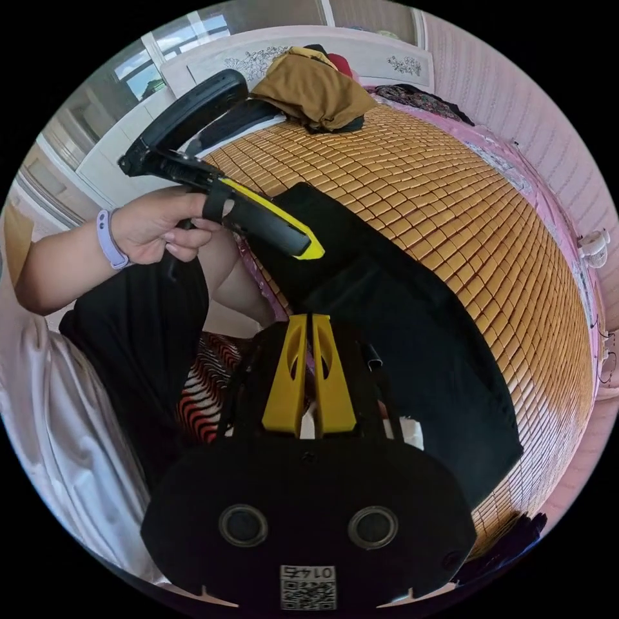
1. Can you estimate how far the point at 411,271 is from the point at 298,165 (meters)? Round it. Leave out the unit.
0.34
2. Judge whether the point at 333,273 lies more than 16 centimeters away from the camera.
yes
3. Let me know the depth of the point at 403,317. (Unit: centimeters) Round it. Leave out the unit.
21
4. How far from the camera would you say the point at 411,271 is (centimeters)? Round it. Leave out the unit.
22
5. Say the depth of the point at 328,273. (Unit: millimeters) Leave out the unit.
240
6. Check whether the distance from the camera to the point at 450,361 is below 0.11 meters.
no
